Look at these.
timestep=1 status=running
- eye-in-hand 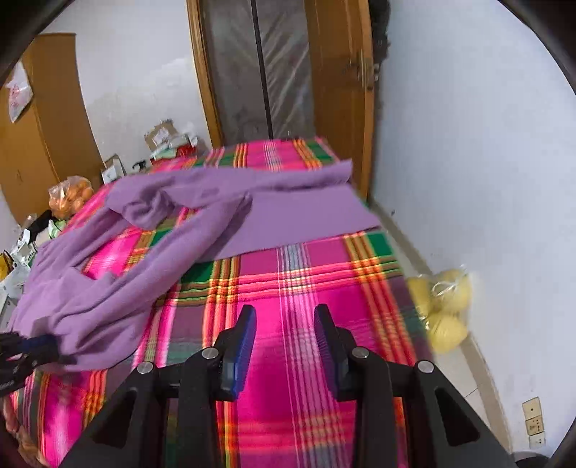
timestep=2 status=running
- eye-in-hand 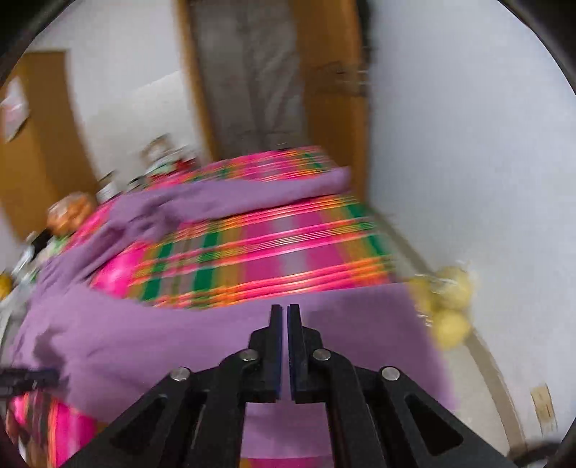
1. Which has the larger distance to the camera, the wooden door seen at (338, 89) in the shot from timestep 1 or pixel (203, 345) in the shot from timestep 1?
The wooden door seen at (338, 89) in the shot from timestep 1
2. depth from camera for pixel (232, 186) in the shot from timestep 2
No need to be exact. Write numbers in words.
Three hundred eighty-five millimetres
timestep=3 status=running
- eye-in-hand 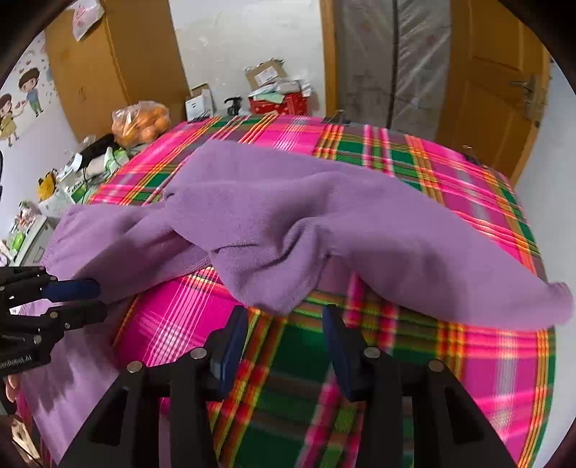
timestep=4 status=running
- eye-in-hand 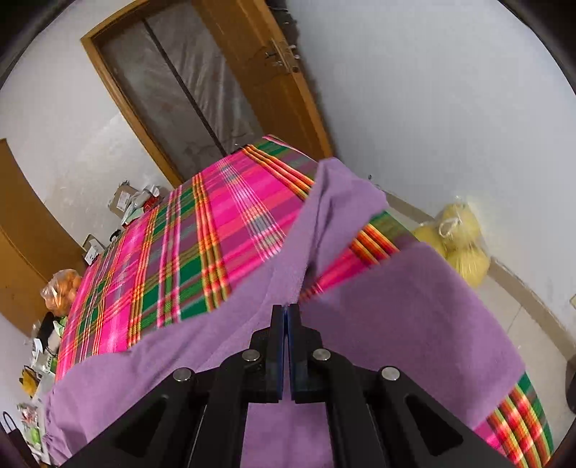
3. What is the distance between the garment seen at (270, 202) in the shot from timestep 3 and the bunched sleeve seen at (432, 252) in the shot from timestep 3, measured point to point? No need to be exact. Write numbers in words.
One hundred twenty-seven millimetres
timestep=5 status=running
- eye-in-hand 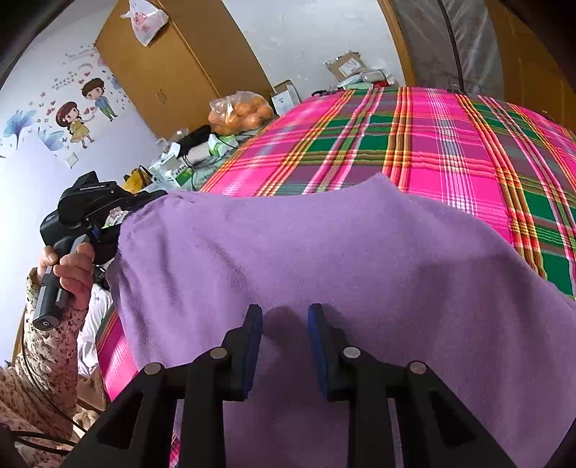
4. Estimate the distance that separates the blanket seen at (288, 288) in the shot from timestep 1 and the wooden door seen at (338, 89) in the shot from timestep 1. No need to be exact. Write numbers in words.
One thousand one hundred sixty-nine millimetres
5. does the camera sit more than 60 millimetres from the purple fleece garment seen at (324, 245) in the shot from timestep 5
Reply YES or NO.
YES
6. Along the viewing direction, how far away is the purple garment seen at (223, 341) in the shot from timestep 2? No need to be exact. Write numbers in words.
One hundred sixty-nine millimetres
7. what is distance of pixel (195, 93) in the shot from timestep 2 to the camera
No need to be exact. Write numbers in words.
One thousand ninety-nine millimetres
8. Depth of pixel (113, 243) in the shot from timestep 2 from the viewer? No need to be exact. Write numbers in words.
Two hundred ninety-four millimetres
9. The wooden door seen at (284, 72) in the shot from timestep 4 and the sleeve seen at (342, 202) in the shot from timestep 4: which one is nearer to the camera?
The sleeve
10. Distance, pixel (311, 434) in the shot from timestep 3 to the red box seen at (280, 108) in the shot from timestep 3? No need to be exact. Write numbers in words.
One thousand two hundred fourteen millimetres
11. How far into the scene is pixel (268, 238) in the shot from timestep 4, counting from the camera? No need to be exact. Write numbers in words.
Two hundred thirty-three millimetres
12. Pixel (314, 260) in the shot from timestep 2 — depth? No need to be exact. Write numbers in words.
Two hundred forty-six millimetres
